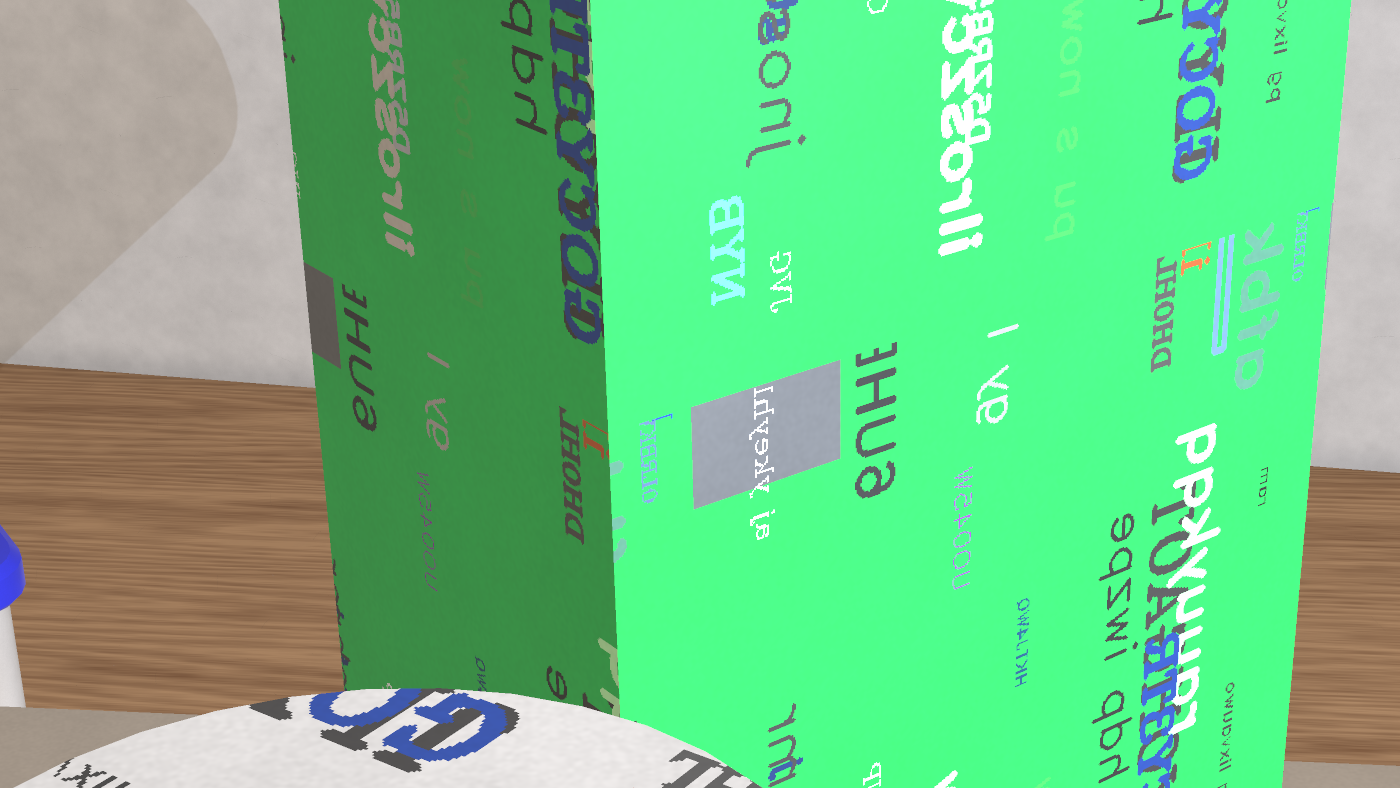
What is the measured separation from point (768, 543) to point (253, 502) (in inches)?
93.79

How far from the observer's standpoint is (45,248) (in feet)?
9.424

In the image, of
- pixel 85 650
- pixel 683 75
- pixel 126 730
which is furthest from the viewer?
pixel 85 650

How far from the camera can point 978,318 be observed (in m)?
0.251

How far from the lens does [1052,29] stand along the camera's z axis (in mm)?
244

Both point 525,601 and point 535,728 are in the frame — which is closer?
point 535,728

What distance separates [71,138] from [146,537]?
57.1 centimetres

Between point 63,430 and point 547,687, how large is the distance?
2.614 meters

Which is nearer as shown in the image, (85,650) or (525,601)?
(525,601)

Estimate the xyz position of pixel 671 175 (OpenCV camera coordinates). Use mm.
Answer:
(-3, -20, 220)

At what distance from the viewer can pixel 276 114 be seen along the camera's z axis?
8.945 feet

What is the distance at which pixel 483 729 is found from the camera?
0.588 ft

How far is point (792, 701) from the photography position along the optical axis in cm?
25.2

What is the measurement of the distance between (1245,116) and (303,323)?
8.586 feet

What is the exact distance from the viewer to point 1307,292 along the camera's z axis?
284 millimetres

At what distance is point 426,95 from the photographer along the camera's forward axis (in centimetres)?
23.7

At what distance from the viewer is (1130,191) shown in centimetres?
25.9

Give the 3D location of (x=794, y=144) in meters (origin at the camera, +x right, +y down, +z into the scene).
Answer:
(0.009, -0.024, 0.228)

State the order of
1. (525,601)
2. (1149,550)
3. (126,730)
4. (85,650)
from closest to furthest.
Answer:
(525,601)
(1149,550)
(126,730)
(85,650)

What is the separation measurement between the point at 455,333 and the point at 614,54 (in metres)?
0.045

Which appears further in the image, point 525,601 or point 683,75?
point 525,601

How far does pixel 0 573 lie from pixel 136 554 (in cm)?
103.9

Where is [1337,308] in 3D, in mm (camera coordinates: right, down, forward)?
(680, -91, 2517)
